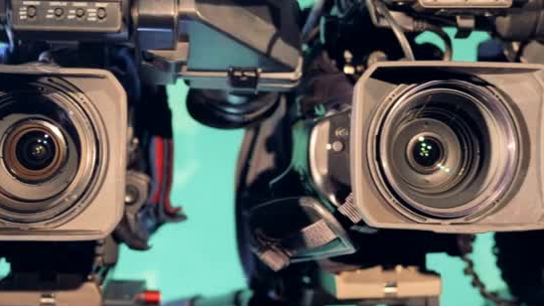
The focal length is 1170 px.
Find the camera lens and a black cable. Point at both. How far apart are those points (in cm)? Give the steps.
Camera lens: at (444, 148), depth: about 76.5 cm
Black cable: at (445, 39), depth: about 77.3 cm
Offset in the image plane: about 7.2 cm
Depth offset = 77.3 - 76.5 = 0.8 cm
Distance = sqrt(offset in the image plane^2 + depth offset^2) = sqrt(7.2^2 + 0.8^2) = 7.2 cm
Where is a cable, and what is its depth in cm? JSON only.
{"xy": [483, 288], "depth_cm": 84.6}
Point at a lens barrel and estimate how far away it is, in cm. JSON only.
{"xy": [28, 154], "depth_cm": 76.8}
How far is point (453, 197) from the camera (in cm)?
73.6
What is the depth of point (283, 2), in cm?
78.4
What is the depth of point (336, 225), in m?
0.746
